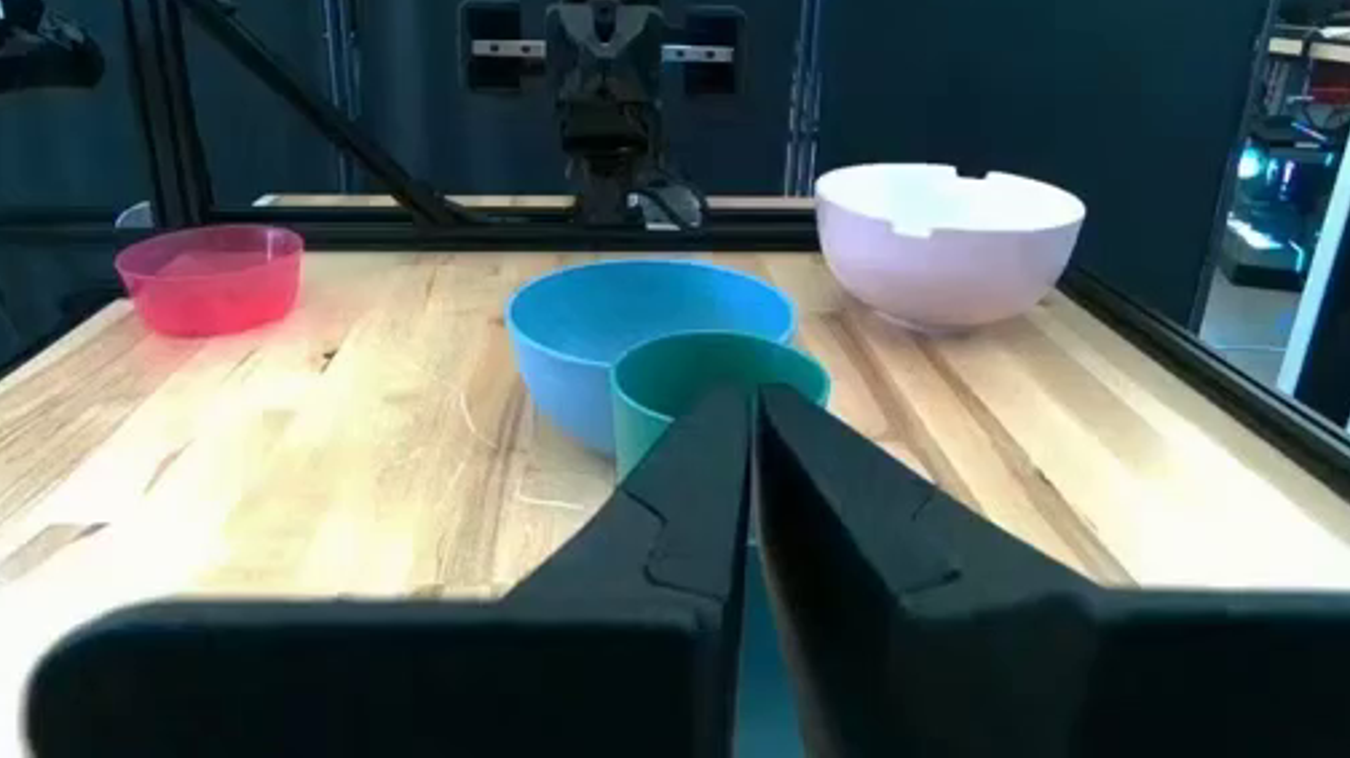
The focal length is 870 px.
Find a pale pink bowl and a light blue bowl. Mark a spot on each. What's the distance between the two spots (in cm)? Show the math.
Pale pink bowl: pixel (946, 247), depth ≈ 53.2 cm
Light blue bowl: pixel (601, 306), depth ≈ 48.6 cm
Difference across the image ≈ 21.0 cm
Depth difference = 53.2 - 48.6 = 4.6 cm
Distance = sqrt(difference across the image^2 + depth difference^2) = sqrt(21.0^2 + 4.6^2) = 21.5 cm
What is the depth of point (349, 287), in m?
0.66
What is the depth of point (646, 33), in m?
0.55
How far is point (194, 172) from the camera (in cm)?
69.3
